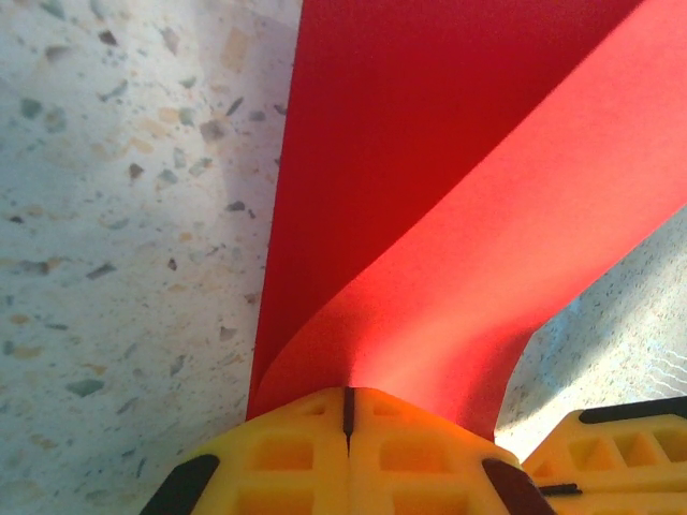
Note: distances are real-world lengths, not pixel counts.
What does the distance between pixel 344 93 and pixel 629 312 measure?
8.24 inches

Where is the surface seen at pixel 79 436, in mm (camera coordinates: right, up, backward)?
(-39, -26, -61)

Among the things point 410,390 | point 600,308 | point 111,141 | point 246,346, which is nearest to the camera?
point 111,141

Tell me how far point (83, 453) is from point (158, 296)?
1.04 inches

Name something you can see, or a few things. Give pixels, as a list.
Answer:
- paper (450,215)

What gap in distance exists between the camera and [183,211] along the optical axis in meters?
0.060

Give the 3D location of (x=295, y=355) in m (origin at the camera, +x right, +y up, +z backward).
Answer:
(-0.009, -0.019, -0.080)

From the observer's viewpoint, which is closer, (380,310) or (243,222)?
(243,222)

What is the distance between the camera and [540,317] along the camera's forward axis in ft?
0.461

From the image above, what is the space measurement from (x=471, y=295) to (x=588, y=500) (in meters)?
0.064

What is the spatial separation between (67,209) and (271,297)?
0.034 meters

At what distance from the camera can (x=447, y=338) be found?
0.110 metres

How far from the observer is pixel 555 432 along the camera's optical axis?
13.0 cm

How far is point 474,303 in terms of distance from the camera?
0.110 meters

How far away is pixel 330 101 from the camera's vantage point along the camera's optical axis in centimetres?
6.6

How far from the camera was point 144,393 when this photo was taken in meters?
0.065

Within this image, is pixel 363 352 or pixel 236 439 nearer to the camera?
pixel 236 439

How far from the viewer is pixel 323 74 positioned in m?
0.064
